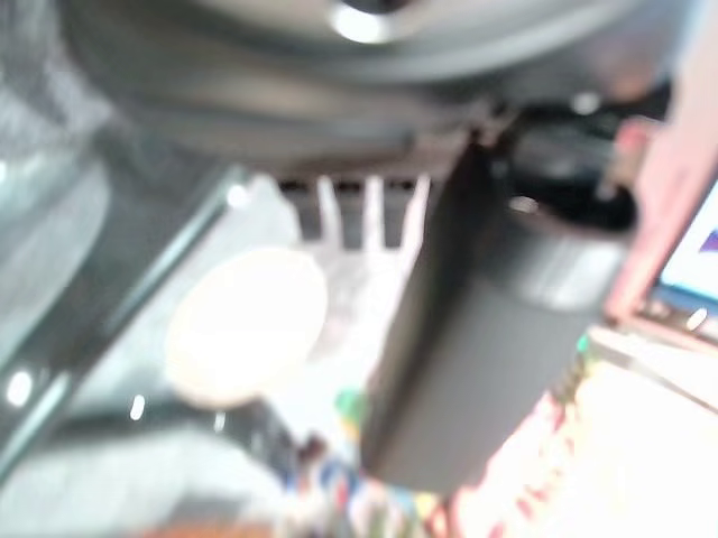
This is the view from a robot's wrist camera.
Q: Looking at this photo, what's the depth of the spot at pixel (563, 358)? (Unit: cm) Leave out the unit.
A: 6.8
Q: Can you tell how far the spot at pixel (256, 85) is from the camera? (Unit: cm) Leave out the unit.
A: 5.0
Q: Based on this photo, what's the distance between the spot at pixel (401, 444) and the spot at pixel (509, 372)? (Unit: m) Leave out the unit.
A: 0.046
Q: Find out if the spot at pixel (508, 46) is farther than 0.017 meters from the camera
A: yes
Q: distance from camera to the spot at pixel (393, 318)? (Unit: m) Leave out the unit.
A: 0.089
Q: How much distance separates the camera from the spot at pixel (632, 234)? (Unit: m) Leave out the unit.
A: 0.055
